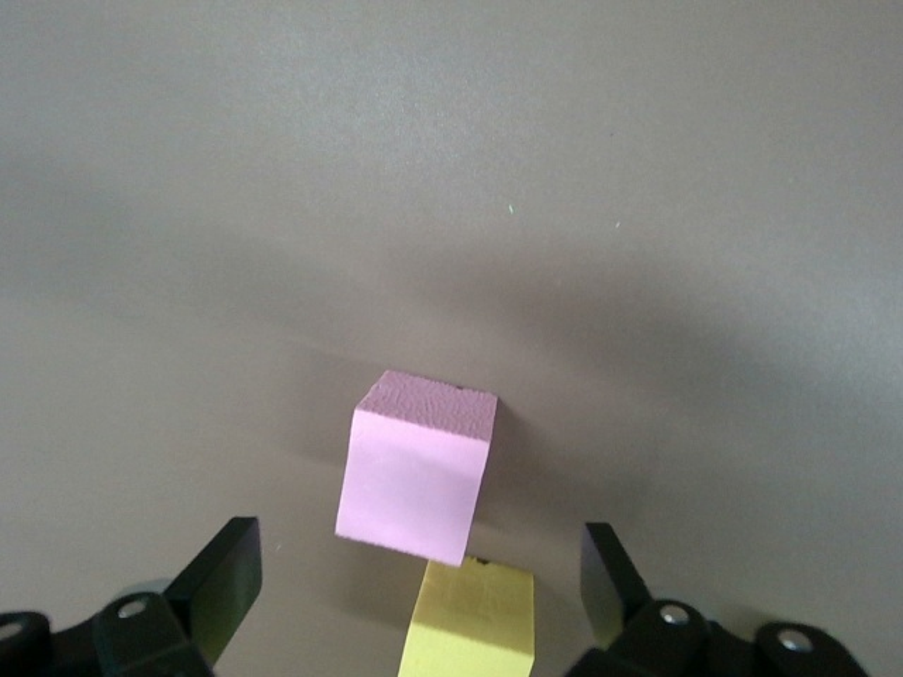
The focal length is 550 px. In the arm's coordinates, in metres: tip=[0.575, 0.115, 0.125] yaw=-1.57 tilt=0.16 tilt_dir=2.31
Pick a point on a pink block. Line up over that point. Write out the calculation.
Pink block: pixel (421, 430)
Spot straight below the gripper: (452, 456)
Offset right in the image ≈ -0.014 m
Offset up in the image ≈ 0.012 m
Image right, in the arm's axes = (cos(yaw), sin(yaw)) = (cos(-1.57), sin(-1.57)) = (0.001, -1.000)
Image up, in the arm's axes = (-sin(yaw), cos(yaw)) = (1.000, 0.001)
Move = offset right * image right + offset up * image up = -0.014 * (0.001, -1.000) + 0.012 * (1.000, 0.001) = (0.012, 0.014) m
Goal = tip + move = (0.575, 0.115) + (0.012, 0.014) = (0.587, 0.129) m
Distance to move = sqrt(0.012^2 + 0.014^2) = 0.018 m
Lined up before moving (within 0.02 m)? 0.018 < 0.02, so yes
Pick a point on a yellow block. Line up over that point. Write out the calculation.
Yellow block: pixel (471, 624)
Spot straight below the gripper: (452, 456)
Offset right in the image ≈ 0.006 m
Offset up in the image ≈ -0.089 m
Image right, in the arm's axes = (cos(yaw), sin(yaw)) = (cos(-1.57), sin(-1.57)) = (0.001, -1.000)
Image up, in the arm's axes = (-sin(yaw), cos(yaw)) = (1.000, 0.001)
Move = offset right * image right + offset up * image up = 0.006 * (0.001, -1.000) + (-0.089) * (1.000, 0.001) = (-0.089, -0.006) m
Goal = tip + move = (0.575, 0.115) + (-0.089, -0.006) = (0.486, 0.109) m
Distance to move = sqrt((-0.089)^2 + (-0.006)^2) = 0.089 m
Lined up before moving (within 0.02 m)? 0.089 >= 0.02, so no
